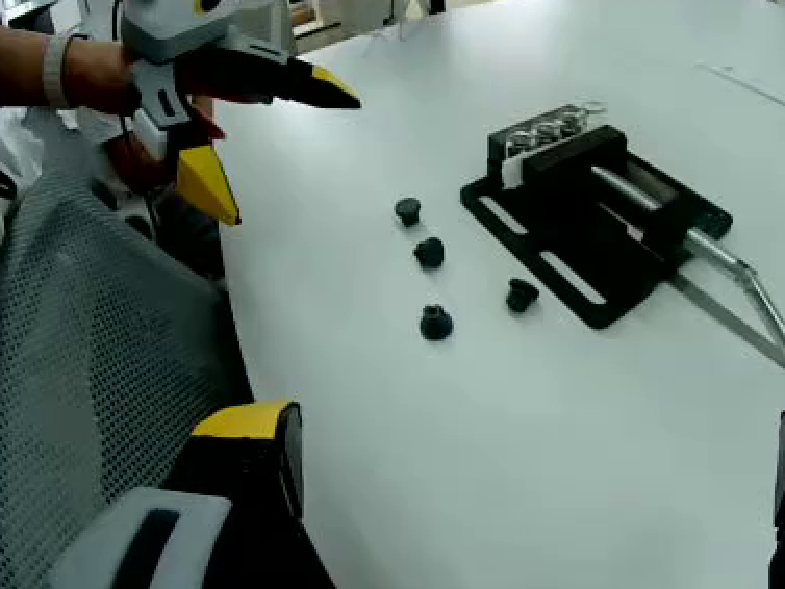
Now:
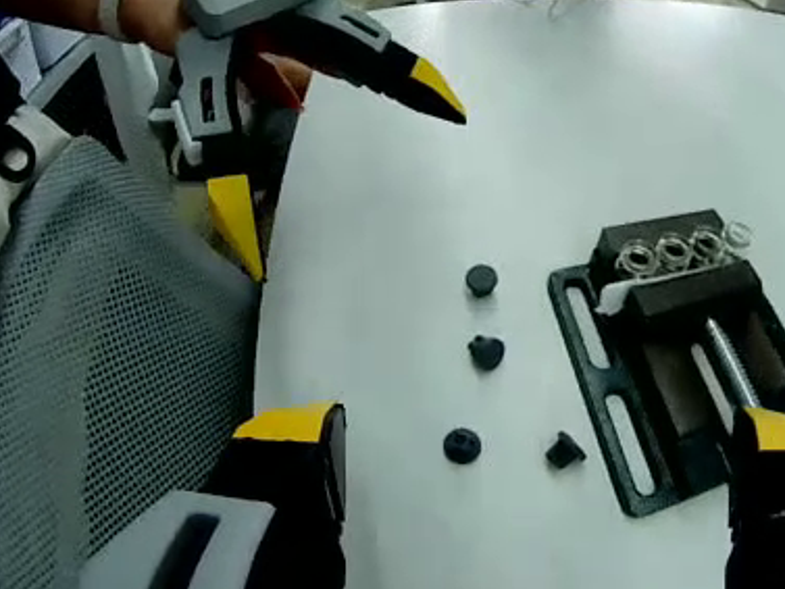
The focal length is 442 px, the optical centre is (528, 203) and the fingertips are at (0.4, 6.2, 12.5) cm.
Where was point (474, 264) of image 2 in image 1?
[398, 200]
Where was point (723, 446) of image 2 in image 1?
[646, 246]
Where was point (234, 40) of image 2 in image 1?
[174, 66]
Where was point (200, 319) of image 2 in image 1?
[179, 310]
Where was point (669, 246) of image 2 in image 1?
[542, 129]
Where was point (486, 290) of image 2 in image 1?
[413, 215]
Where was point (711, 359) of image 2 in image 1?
[608, 200]
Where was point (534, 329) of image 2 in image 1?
[461, 229]
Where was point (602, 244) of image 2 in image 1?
[491, 145]
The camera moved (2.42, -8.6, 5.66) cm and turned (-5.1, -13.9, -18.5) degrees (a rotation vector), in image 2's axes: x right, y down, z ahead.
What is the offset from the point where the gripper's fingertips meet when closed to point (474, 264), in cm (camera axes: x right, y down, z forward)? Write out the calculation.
In image 1: (398, 200)
Lens distortion: small
Corrected for the turn = (398, 200) rotated by (5.1, 13.9, 18.5) degrees = (520, 139)
Parallax in y = 139 - 264 = -125 px
Pixels from centre = 139 - 203 = -64 px
Depth = (focal length * move down - pixels from centre * move ahead) / parallax = (442 * (-8.6) - (-64) * 5.66) / (-125) = (-3801.2 - (-362.24)) / (-125) = -3438.96 / (-125) = 27.5 cm
Right of the camera = (x - centre x) * depth / focal length = (474 - 528) * 27.5 / 442 = -3.4 cm
Down from the camera = (y - centre y) * depth / focal length = (264 - 203) * 27.5 / 442 = 3.8 cm
Offset = (right, down, depth) - fingertips = (-3.4, 3.8, 27.5) - (0.4, 6.2, 12.5) = (-3.8, -2.4, 15.0) cm
If I closed now, would that point be between the fingertips? no
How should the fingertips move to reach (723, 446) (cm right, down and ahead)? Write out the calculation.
In image 1: (646, 246)
Lens distortion: too large to triangulate
Depth by eye ~ 17.7 cm
Right of the camera ~ 9.5 cm
Down from the camera ~ 11.8 cm
Offset = (right, down, depth) - fingertips = (9.5, 11.8, 17.7) - (0.4, 6.2, 12.5) = (9.1, 5.6, 5.2) cm
If I closed now, would that point be between the fingertips? no
